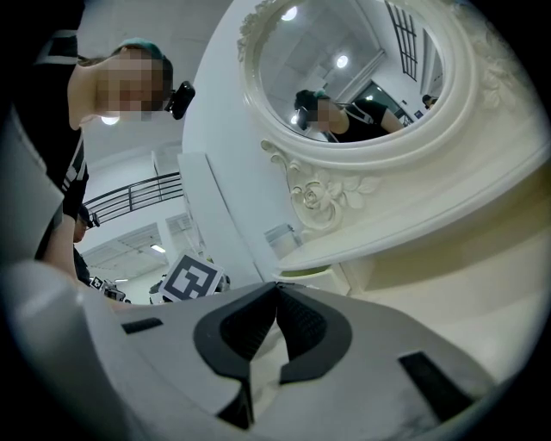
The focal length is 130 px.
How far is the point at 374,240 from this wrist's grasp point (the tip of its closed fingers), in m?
0.12

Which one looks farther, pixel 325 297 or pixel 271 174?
pixel 271 174

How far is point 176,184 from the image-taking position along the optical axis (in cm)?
311.7

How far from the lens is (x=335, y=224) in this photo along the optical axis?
0.28 meters

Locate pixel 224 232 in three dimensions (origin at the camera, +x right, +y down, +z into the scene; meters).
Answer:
(-0.371, 0.118, 0.887)

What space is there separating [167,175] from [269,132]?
4.29 m

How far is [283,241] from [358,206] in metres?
0.23

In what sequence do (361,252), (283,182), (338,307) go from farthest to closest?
(283,182), (361,252), (338,307)

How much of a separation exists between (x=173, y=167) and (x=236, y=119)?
14.317 feet

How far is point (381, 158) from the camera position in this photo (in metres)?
0.16

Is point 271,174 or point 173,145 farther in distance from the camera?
point 173,145

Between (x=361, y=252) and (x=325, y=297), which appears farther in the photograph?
(x=361, y=252)

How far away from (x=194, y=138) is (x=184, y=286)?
191.6 cm

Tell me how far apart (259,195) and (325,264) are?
47.8 cm

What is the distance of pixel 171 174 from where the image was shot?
3120 mm

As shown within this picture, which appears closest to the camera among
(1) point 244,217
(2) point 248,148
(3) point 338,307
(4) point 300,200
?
(3) point 338,307

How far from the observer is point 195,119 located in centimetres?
119.3

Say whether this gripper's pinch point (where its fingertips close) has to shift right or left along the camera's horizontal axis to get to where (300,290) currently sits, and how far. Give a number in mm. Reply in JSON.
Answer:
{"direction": "right", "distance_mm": 26}

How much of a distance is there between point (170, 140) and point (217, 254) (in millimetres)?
5036

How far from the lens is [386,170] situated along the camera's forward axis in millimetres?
172

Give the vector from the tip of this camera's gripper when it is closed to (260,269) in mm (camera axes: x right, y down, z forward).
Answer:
(-100, 310, 743)

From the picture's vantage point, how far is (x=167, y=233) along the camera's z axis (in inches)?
102.79

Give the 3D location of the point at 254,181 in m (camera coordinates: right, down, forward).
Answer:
(-0.101, -0.166, 0.591)

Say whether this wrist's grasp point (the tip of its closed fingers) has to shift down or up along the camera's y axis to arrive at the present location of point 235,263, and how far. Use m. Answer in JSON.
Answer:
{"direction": "down", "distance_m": 0.273}

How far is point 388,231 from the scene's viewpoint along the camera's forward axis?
0.12 meters

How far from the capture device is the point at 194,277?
133 mm

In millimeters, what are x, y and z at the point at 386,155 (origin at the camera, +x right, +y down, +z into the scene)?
(174, -96, 154)
